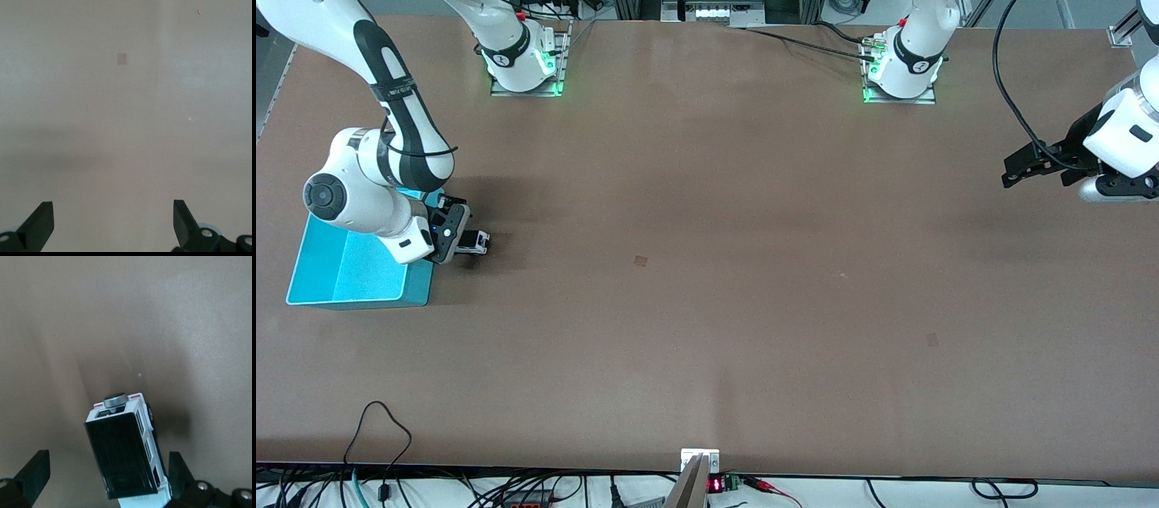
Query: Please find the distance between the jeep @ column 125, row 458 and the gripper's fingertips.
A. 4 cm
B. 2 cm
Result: B.
